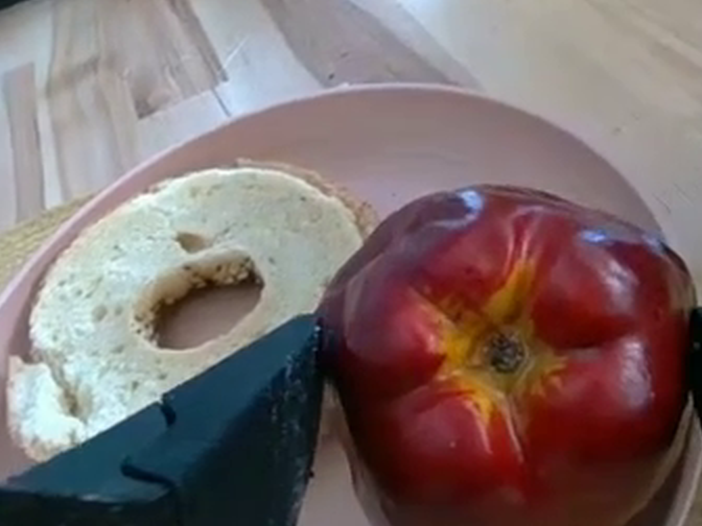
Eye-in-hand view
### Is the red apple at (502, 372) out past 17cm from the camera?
No.

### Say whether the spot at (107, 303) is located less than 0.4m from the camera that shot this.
Yes.

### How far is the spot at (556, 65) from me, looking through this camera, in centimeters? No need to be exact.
It's roughly 26cm from the lens.

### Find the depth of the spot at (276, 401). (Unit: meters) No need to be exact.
It's about 0.08m away.

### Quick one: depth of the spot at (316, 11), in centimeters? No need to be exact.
About 34cm.

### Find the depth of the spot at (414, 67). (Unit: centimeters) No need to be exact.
Roughly 28cm.

